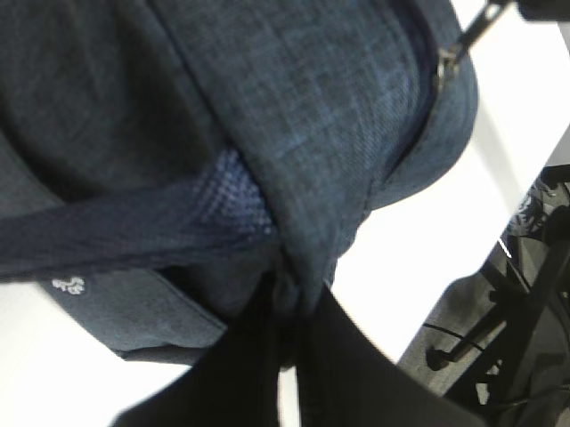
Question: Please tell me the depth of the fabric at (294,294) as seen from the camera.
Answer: 3.9 inches

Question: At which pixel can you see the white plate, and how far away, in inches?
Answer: Not in the image

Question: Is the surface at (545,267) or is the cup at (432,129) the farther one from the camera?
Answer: Cup not visible

